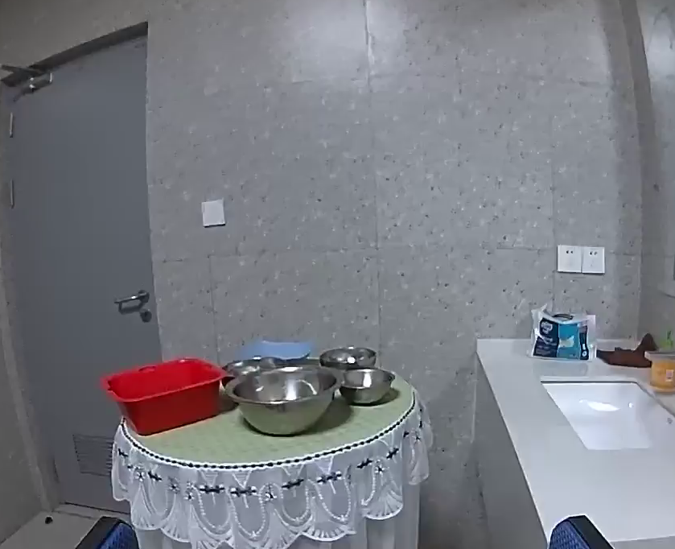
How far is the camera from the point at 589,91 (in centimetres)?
144.2

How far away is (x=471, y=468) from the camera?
63.06 inches

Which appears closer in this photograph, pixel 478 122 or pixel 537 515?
pixel 537 515

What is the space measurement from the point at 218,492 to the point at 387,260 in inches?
42.40

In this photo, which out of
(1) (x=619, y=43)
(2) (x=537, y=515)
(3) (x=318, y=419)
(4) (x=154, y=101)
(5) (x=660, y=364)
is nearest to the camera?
(2) (x=537, y=515)

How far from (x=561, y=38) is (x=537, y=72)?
6.82 inches

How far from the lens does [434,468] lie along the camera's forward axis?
1.625 meters

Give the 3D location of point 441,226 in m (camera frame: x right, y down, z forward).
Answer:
(0.329, -0.160, 1.570)

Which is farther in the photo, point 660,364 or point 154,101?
point 154,101

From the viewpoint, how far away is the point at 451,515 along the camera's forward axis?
5.361 ft

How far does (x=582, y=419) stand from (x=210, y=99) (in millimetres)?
1553

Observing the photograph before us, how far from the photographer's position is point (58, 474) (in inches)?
80.46

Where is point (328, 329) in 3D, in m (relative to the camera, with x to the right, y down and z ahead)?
(-0.030, 0.184, 1.663)

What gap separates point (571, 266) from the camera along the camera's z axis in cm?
149.5

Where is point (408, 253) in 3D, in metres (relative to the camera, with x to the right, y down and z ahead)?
(0.227, -0.069, 1.597)

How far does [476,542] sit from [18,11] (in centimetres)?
313.9

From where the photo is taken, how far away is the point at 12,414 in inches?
77.21

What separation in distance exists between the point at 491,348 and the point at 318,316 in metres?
0.583

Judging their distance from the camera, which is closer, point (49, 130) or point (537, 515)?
point (537, 515)

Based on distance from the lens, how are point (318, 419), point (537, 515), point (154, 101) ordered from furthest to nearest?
point (154, 101), point (318, 419), point (537, 515)

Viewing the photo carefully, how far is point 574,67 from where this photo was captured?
1.445 metres

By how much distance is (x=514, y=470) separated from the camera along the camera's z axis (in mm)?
811

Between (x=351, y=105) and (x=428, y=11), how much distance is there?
44.1 cm
